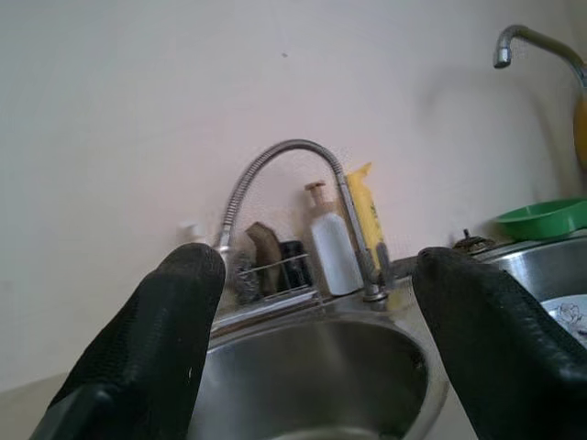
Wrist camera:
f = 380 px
Input: What's the straight distance from the point at (513, 161) over to the curved tap at (295, 144)? Report lengths in millimetres. Roughly is fine. Leave out the unit.
Output: 473
Input: Which is the closer of the two, the curved tap at (295, 144) or the point at (204, 250)?
Output: point at (204, 250)
Input: Is distance camera to the point at (509, 299) smaller than 40 mm? Answer yes or no.
Output: no
Input: please estimate depth for the point at (390, 204)
Report lengths in millimetres. Roughly is fine. Leave out the unit.
Output: 646
Input: Find the distance between the point at (315, 341) and the point at (376, 170). Report lengths in millimetres. Roughly is fine. Leave out the unit.
Output: 304
